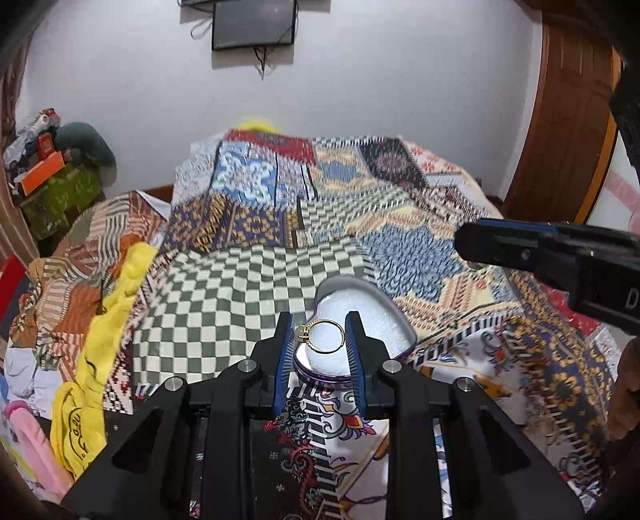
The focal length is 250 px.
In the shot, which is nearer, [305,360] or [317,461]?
[317,461]

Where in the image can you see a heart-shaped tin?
(362,310)

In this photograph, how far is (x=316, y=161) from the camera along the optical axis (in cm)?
61.4

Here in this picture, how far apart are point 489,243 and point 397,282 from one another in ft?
0.563

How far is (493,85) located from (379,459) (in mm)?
2037

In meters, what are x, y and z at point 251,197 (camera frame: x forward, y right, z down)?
(0.419, -0.124, -0.109)

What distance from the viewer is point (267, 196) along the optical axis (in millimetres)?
430

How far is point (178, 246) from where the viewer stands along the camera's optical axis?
333 mm

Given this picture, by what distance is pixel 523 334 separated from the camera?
177 millimetres

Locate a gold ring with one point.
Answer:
[321,335]

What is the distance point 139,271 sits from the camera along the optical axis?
13.11 inches

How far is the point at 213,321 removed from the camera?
0.208 meters

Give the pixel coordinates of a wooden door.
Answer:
(560, 120)

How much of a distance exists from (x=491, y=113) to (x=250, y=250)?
193.3 cm

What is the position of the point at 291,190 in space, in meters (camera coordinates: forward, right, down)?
(0.458, -0.056, -0.129)

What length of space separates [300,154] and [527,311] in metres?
0.605

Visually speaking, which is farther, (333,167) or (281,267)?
(333,167)

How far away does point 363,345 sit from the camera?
3.68 inches

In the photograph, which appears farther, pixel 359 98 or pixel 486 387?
pixel 359 98

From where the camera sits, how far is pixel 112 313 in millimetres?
240

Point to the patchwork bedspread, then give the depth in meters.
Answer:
[420, 248], 0.293 meters
